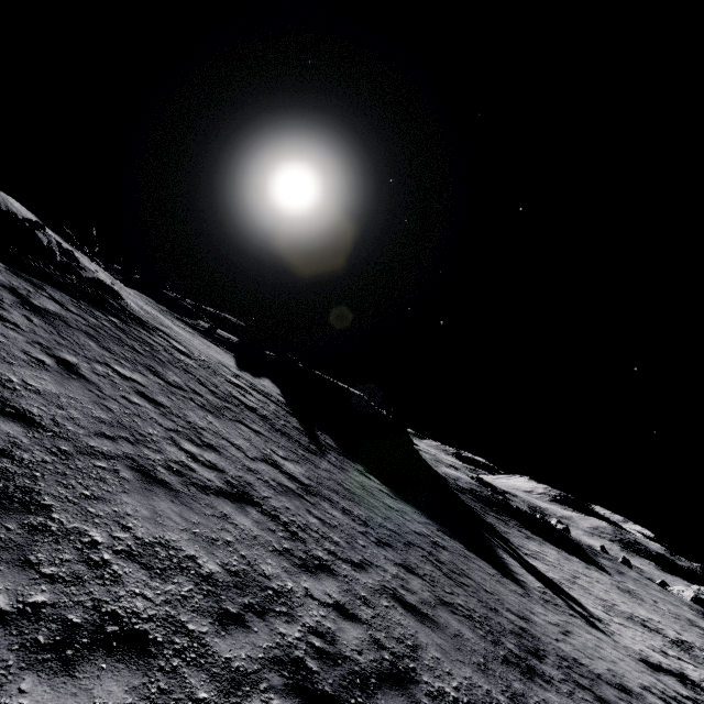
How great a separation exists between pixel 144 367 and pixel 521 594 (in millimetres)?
16949

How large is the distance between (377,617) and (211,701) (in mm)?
3845

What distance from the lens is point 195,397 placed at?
1235cm

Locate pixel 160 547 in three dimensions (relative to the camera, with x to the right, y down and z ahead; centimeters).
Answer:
(-261, 265, 479)

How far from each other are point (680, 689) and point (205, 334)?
37.1 metres

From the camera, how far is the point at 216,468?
8125 millimetres

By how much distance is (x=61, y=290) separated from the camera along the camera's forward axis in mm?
14734

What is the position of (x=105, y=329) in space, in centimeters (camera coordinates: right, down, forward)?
(-942, -86, 1342)

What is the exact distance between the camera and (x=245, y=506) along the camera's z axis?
7.28 m

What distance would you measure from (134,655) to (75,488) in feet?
8.27

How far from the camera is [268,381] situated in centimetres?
2927

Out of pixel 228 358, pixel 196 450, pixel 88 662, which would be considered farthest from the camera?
pixel 228 358

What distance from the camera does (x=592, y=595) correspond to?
23391mm

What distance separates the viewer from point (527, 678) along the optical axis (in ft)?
25.3

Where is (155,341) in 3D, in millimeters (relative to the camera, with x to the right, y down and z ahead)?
(-9457, -503, 16953)

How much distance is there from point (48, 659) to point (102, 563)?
46.6 inches

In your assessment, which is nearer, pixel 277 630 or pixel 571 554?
pixel 277 630

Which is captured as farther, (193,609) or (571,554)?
(571,554)

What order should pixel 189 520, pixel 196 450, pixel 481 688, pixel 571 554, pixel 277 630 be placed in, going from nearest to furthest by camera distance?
pixel 277 630 < pixel 189 520 < pixel 481 688 < pixel 196 450 < pixel 571 554

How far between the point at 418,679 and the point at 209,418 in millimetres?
8496

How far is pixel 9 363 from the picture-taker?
22.6 ft

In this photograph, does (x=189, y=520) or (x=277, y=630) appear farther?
(x=189, y=520)

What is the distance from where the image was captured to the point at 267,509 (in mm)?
7742
